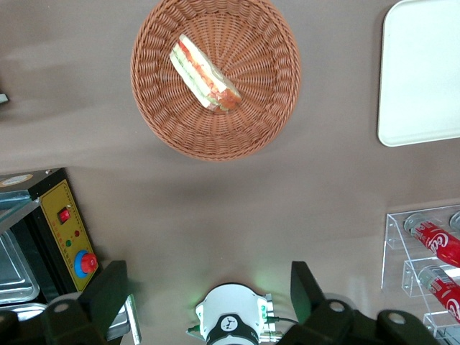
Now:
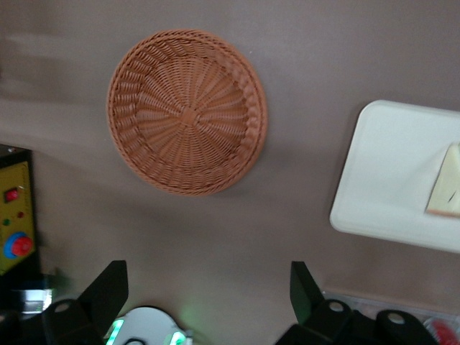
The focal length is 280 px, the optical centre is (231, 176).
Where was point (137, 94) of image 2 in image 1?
[157, 73]
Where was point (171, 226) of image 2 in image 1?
[225, 197]
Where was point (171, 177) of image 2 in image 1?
[215, 145]
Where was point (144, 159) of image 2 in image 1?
[184, 136]
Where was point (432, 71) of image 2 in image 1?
out of view
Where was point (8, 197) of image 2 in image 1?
[62, 218]
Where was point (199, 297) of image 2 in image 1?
[270, 259]
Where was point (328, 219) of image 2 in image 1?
[377, 138]
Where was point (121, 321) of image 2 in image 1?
[202, 306]
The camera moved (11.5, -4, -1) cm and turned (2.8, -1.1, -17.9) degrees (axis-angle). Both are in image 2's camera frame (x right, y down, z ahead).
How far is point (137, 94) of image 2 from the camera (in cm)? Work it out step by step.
In image 1: (157, 73)
Lens distortion: small
Corrected for the turn = (157, 73) rotated by (-2.8, 1.1, 17.9) degrees = (196, 72)
Shift in x = 196 - 137 = 59 px
Pixels from centre = 196 - 231 = -35 px
Depth = (focal length * move right - pixels from centre * move ahead) / shift = (280 * 11.5 - (-35) * (-1)) / 59 = (3220 - 35) / 59 = 3185 / 59 = 54.0 cm
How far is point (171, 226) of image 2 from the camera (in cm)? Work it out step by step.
In image 1: (225, 197)
Lens distortion: small
Corrected for the turn = (225, 197) rotated by (-2.8, 1.1, 17.9) degrees = (222, 209)
Shift in x = 222 - 171 = 51 px
Pixels from centre = 222 - 231 = -9 px
Depth = (focal length * move right - pixels from centre * move ahead) / shift = (280 * 11.5 - (-9) * (-1)) / 51 = (3220 - 9) / 51 = 3211 / 51 = 63.0 cm
